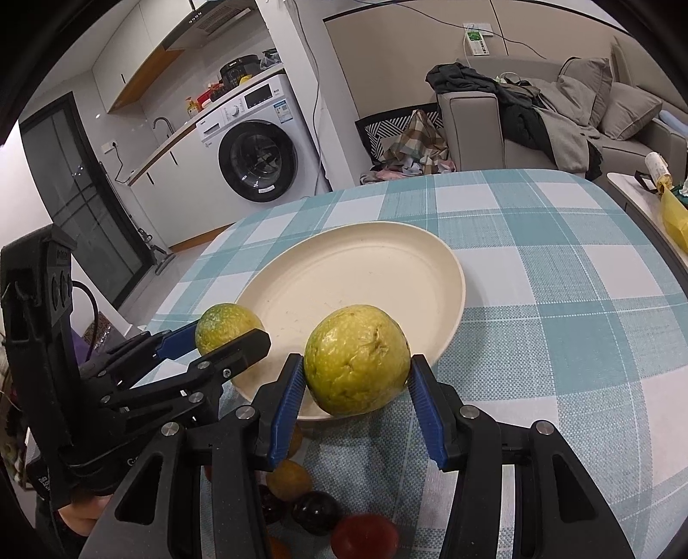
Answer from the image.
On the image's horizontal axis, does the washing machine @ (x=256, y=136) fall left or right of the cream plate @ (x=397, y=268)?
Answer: left
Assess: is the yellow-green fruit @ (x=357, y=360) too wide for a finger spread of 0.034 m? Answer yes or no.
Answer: yes
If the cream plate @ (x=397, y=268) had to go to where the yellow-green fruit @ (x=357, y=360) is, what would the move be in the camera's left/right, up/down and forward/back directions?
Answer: left 0.038 m, down 0.050 m, back 0.137 m
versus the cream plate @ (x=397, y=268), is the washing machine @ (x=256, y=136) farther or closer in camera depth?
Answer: farther
